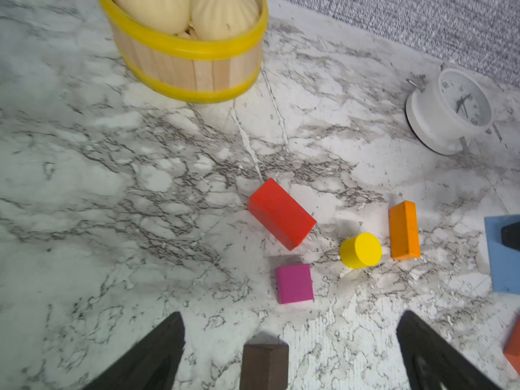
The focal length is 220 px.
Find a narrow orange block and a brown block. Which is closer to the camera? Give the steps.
Narrow orange block: at (403, 214), depth ≈ 24.4 cm
Brown block: at (266, 358), depth ≈ 16.7 cm
Compare the depths: 16.7 < 24.4
Closer: brown block
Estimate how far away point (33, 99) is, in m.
0.203
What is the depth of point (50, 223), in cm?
17.3
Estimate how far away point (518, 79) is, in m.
0.518
